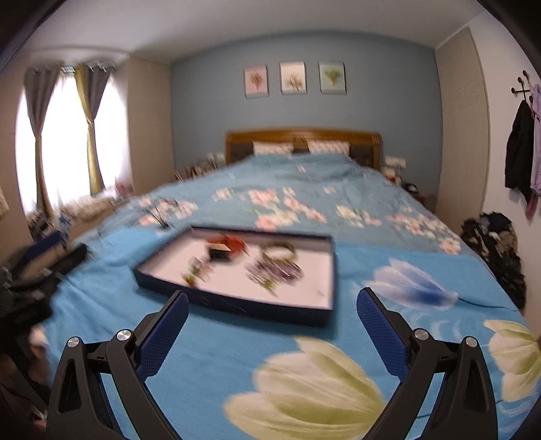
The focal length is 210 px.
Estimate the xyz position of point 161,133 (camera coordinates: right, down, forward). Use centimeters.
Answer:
(-154.5, -141.2, 235.2)

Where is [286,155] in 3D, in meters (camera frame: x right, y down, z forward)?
(0.155, -0.815, 2.030)

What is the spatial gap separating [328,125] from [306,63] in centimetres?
82.1

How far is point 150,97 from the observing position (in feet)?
6.44

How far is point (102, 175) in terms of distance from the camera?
1888 millimetres

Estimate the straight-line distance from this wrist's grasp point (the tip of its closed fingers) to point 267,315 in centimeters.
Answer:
11.0

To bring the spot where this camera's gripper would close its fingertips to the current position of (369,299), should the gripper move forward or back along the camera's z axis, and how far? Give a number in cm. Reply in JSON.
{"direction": "back", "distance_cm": 3.7}

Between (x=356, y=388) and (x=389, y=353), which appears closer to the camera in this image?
(x=389, y=353)

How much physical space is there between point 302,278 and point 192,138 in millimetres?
2868

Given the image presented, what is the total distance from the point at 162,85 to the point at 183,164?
1.30 meters

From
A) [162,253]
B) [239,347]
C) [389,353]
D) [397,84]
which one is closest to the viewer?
[389,353]

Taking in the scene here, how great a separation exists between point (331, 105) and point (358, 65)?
655mm

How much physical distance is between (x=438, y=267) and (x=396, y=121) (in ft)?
7.46

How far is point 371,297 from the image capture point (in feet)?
0.30

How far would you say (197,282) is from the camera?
11.68 inches

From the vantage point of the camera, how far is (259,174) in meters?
1.37

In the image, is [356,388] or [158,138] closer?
[356,388]

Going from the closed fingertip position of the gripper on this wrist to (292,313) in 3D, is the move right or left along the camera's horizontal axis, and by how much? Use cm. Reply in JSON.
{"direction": "right", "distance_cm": 2.1}

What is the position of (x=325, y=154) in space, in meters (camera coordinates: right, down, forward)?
(0.527, -0.777, 1.881)

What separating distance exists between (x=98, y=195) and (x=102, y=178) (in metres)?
0.23

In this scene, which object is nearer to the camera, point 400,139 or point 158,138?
point 400,139

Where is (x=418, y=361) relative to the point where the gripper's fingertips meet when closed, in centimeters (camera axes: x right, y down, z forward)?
(4.7, 0.5, -8.3)

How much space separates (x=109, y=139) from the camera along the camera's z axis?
5.923 feet

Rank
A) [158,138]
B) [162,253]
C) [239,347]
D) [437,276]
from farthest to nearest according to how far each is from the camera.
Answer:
[158,138] → [162,253] → [437,276] → [239,347]

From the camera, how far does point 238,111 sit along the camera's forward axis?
87.56 inches

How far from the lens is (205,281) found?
0.30 metres

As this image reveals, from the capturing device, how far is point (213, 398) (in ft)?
0.45
